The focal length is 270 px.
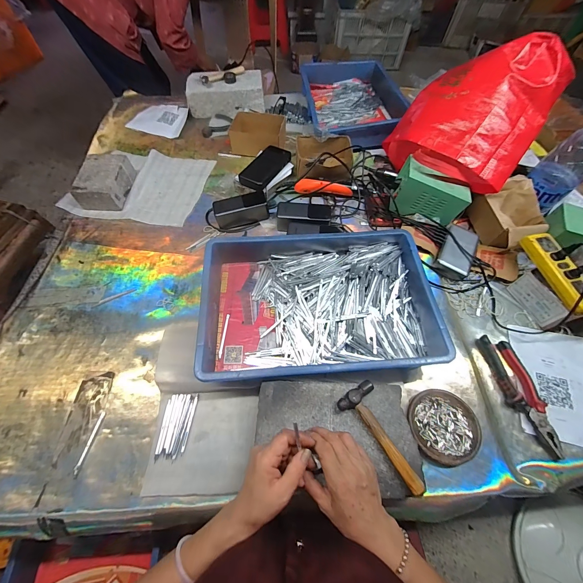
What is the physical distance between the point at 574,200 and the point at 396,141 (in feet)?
1.600

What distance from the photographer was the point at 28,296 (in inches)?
22.32

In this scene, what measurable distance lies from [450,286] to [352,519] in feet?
1.649

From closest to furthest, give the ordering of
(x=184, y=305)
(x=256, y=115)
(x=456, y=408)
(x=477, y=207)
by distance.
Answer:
(x=456, y=408), (x=184, y=305), (x=477, y=207), (x=256, y=115)

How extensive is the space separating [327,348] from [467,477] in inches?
11.71

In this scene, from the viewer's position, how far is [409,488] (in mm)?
373

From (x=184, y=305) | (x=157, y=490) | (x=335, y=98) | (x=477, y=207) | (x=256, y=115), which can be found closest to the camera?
(x=157, y=490)

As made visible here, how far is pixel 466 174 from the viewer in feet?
1.998

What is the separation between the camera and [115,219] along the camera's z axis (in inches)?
27.08

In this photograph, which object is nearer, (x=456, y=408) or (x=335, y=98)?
(x=456, y=408)

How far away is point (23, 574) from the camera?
1.726 feet

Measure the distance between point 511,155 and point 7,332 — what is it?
3.614ft

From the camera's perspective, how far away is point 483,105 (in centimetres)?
58.2

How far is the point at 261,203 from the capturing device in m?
0.649

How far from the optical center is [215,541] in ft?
1.058

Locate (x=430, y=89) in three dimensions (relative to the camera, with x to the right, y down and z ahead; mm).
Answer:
(331, -478, 645)

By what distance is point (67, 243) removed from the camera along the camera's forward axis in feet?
2.100

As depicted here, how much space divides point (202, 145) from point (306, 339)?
2.296ft

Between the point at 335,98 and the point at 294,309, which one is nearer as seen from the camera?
the point at 294,309

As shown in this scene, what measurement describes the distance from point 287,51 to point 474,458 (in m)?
2.783

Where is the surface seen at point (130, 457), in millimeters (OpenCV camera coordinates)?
(-259, 268, 439)

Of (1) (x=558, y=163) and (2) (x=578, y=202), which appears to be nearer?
(1) (x=558, y=163)

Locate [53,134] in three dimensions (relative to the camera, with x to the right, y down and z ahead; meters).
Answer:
(-1.585, -1.049, 1.810)
